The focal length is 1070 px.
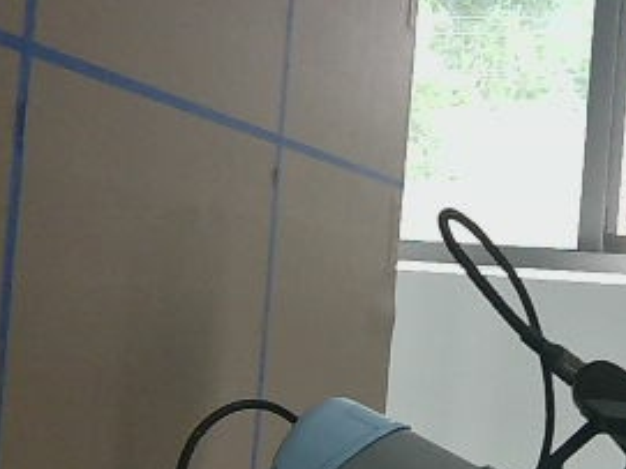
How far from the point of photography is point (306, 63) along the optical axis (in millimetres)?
1188

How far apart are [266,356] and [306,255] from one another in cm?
13.6

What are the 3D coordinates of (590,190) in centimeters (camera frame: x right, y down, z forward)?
(71.5, -11.6, 272.4)

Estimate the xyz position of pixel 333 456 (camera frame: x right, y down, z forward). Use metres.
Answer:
(0.010, 0.111, 0.537)

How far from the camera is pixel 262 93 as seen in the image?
109.7 cm

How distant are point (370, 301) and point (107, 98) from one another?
2.024ft

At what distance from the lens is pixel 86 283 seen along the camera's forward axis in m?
0.85

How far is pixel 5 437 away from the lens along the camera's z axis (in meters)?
0.78

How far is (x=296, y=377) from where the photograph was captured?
121.7cm

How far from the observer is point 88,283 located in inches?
33.74

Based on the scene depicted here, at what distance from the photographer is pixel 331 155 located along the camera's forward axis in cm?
126.9

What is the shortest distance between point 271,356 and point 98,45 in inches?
16.58

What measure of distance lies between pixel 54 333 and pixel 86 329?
0.04 metres

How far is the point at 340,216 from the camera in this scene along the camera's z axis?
1.30 m

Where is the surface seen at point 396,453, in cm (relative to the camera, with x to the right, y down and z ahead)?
(4.2, 11.2, 54.0)

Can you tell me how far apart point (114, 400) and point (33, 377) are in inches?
4.22

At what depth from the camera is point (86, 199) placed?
848 mm
